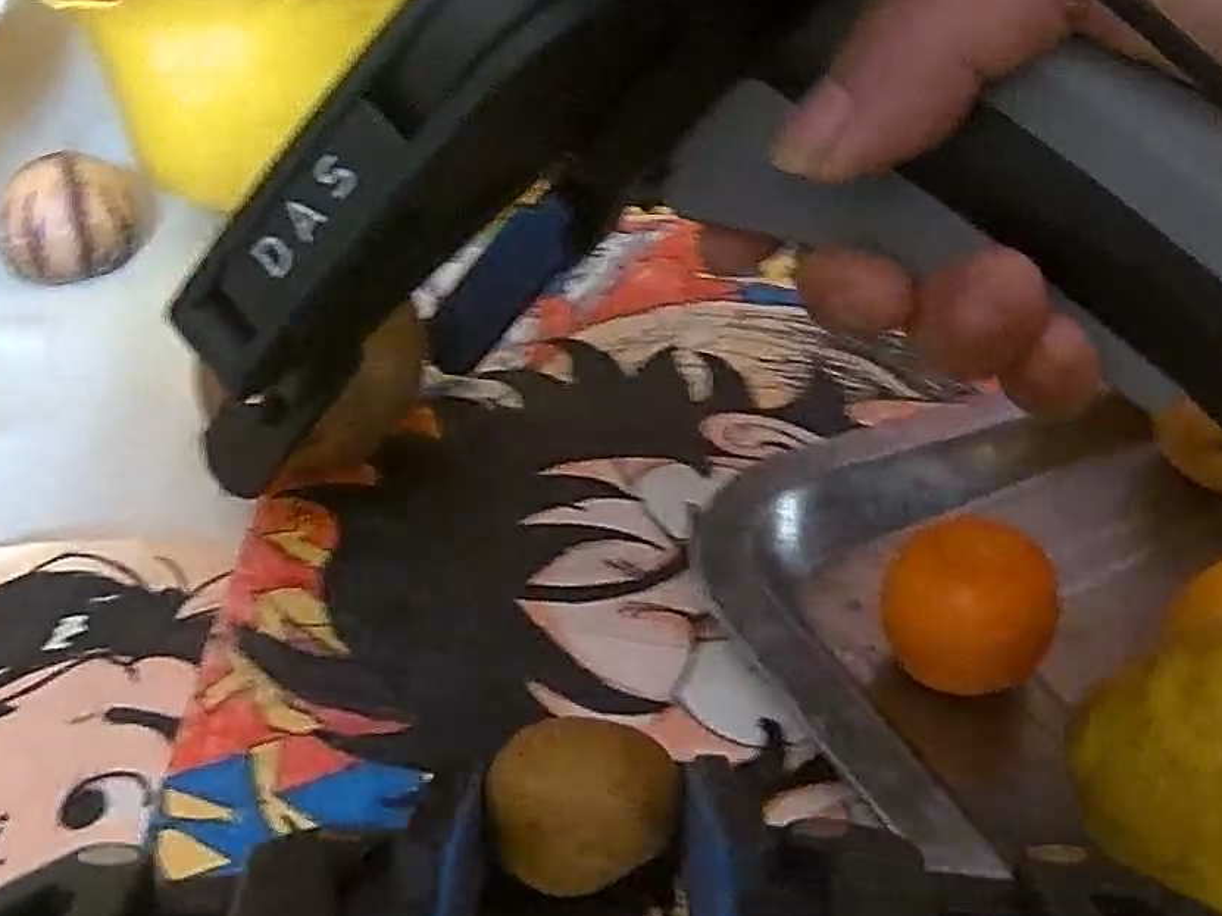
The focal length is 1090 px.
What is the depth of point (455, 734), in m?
0.186
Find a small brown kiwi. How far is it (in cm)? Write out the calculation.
Position in the image: (584, 791)
Edges: (583, 719), (583, 894)
Size in the image = 894 − 719 = 175 px
Physical size ≈ 2.4 cm
Depth = focal length × physical size ÷ size in the image = 1090 × 2.4 ÷ 175 = 14.9 cm
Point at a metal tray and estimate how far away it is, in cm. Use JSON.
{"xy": [796, 540], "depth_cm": 21.9}
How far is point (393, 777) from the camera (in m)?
0.178
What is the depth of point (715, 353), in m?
0.290
